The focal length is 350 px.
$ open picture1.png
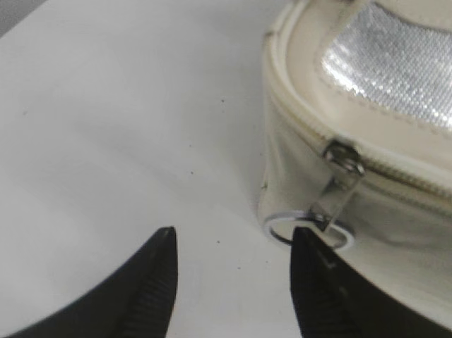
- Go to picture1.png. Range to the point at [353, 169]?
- 10.6 cm
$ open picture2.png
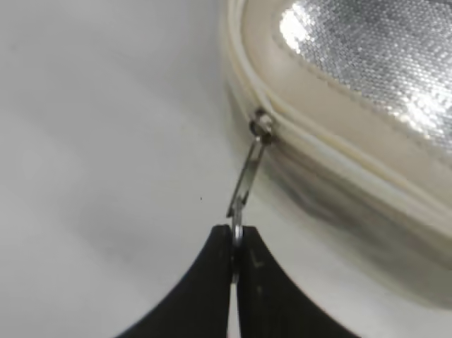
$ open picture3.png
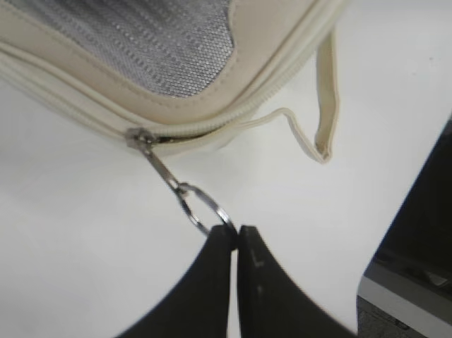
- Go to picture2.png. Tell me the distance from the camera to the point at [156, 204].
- 22.9 cm
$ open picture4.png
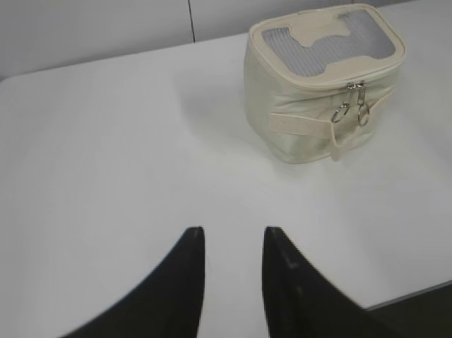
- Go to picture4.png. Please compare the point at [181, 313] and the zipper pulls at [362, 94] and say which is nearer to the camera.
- the point at [181, 313]
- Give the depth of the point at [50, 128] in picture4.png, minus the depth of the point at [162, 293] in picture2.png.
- 30.9 cm
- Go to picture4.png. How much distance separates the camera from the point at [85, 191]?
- 45.2 cm
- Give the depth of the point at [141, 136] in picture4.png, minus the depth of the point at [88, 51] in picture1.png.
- 20.5 cm
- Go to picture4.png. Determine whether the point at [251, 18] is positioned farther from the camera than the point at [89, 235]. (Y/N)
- Y
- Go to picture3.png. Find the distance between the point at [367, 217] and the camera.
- 29.0 cm
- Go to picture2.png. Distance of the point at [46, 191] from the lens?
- 23.3 cm
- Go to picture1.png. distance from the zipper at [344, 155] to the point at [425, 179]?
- 2.2 cm
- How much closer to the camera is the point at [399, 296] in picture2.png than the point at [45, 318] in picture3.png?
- 7.2 cm
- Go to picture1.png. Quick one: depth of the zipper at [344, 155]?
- 10.4 cm
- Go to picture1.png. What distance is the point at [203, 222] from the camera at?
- 23.7 cm
